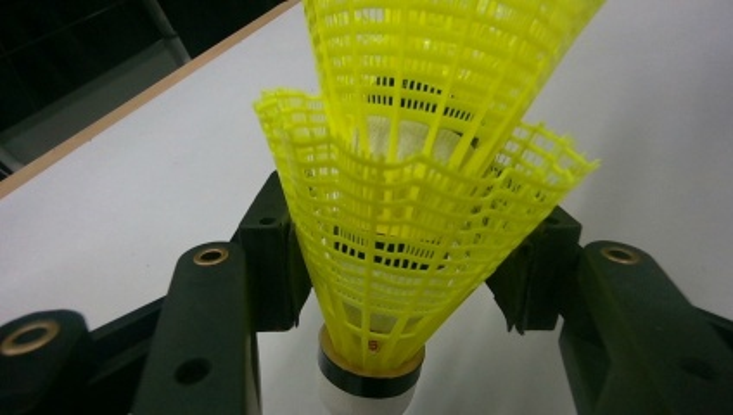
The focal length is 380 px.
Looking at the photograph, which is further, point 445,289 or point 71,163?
point 71,163

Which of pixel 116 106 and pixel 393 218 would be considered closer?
pixel 393 218

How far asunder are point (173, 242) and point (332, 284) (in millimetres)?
170

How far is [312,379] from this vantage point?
13.8 centimetres

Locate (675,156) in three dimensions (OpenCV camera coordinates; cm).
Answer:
(14.7, -2.4, 17.6)

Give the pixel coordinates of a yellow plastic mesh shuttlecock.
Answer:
(393, 260)

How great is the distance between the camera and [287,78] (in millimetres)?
339

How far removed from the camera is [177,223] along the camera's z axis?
0.730ft

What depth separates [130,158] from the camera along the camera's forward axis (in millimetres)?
298

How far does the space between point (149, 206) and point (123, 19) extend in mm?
1610

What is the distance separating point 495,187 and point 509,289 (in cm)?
4.0

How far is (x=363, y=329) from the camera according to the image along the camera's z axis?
79mm

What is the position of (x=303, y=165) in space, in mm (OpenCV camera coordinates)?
(-10, -7, 62)

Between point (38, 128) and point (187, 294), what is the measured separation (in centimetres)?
170.7

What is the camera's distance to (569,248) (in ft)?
0.262

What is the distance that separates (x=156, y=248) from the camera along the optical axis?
0.211m

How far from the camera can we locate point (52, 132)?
1351 mm

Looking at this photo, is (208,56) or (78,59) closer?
(208,56)
